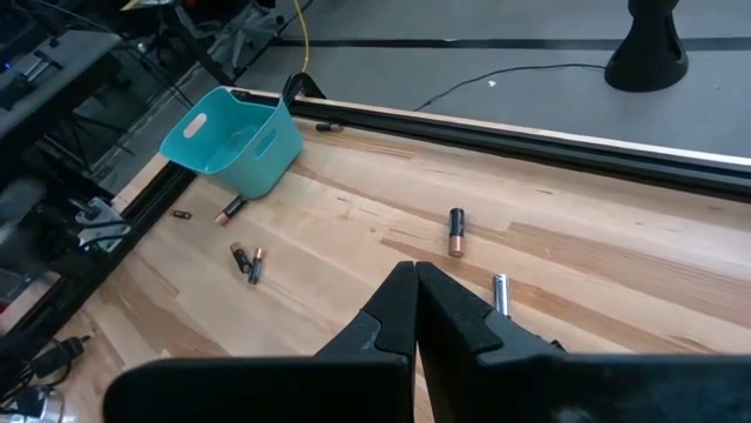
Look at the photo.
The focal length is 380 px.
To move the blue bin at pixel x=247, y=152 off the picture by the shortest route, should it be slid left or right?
left
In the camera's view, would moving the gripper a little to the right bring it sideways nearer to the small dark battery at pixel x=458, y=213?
yes
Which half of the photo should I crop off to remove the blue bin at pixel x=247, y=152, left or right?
left
